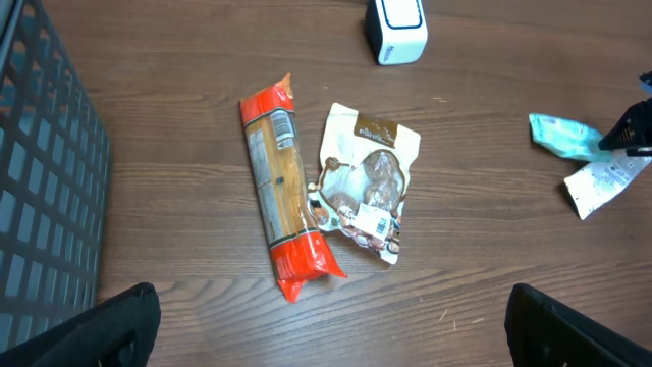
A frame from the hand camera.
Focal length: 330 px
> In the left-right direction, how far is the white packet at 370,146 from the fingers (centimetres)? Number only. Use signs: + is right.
+6.5
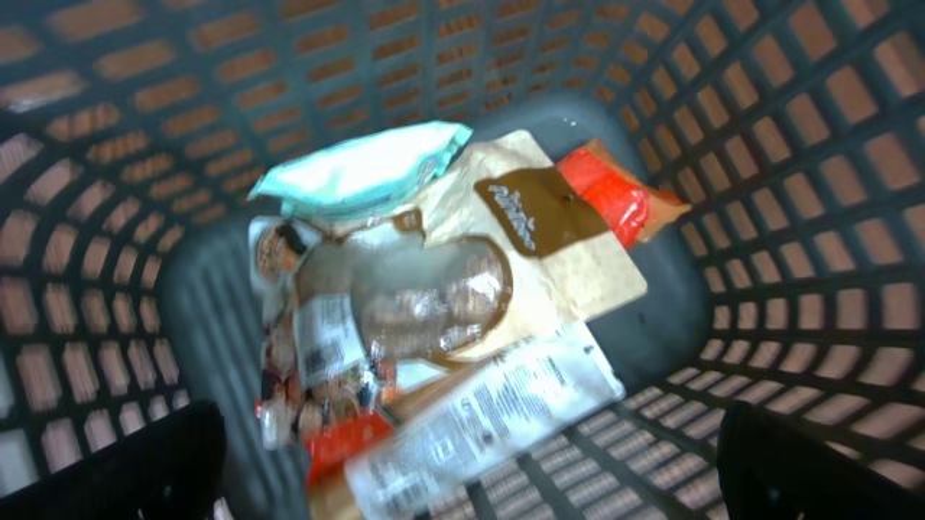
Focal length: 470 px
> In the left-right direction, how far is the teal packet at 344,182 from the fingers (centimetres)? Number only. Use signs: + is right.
-7.0
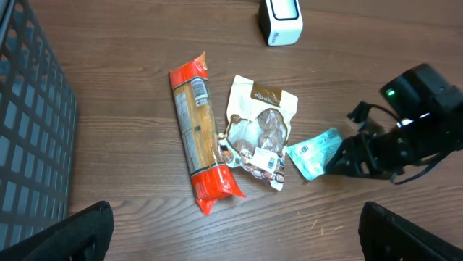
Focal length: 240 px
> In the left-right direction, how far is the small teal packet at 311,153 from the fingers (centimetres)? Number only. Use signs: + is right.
+15.8
